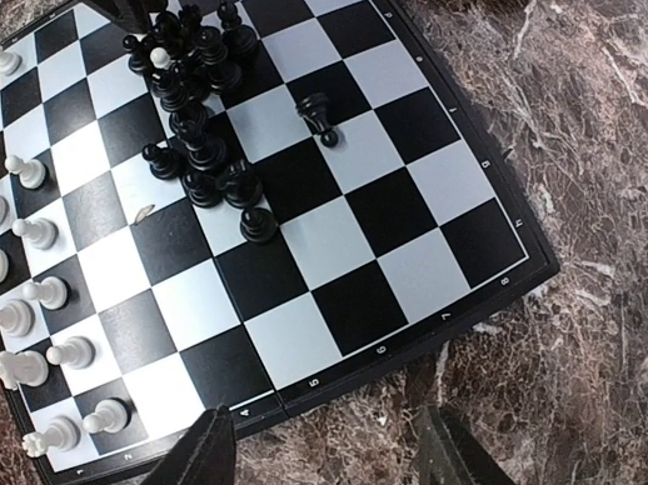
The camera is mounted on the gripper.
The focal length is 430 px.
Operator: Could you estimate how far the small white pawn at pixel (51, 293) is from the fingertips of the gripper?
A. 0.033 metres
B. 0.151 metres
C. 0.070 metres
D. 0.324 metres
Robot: B.
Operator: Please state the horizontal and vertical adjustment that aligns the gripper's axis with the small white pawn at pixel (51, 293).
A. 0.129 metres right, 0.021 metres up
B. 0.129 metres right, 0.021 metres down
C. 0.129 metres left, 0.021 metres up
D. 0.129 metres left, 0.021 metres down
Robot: D.
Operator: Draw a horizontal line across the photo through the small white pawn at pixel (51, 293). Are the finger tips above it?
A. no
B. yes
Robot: A.
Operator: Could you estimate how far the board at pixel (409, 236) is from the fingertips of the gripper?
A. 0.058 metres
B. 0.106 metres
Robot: B.
